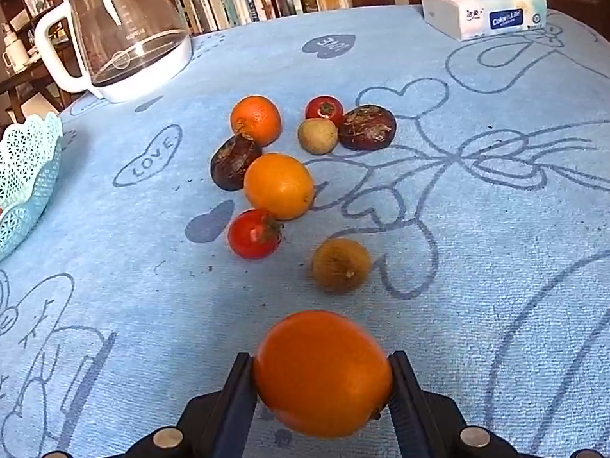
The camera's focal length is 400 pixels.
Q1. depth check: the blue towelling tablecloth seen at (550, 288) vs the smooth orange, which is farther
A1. the blue towelling tablecloth

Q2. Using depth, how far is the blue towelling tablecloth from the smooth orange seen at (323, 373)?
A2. 129mm

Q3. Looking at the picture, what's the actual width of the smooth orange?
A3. 39mm

